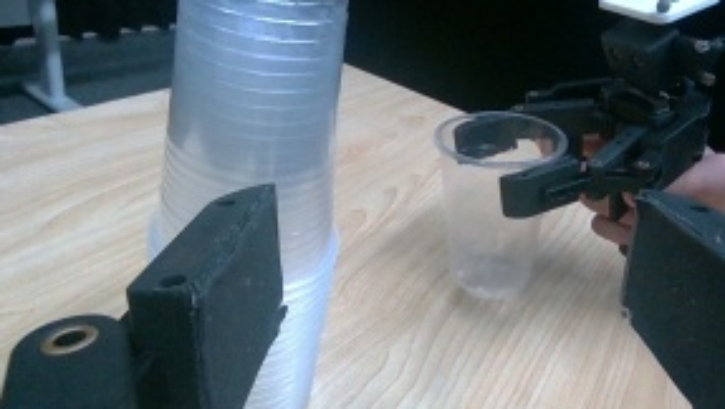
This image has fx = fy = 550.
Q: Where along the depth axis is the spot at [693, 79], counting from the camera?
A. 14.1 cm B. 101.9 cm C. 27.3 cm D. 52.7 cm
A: C.
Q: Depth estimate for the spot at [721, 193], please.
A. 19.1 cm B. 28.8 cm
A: B.
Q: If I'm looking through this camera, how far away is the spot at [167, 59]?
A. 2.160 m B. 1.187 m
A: A.
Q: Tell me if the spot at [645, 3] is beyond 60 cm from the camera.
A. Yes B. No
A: B.
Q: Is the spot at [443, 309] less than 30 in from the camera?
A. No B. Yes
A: B.
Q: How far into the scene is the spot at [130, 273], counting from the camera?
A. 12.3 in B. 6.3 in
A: A.
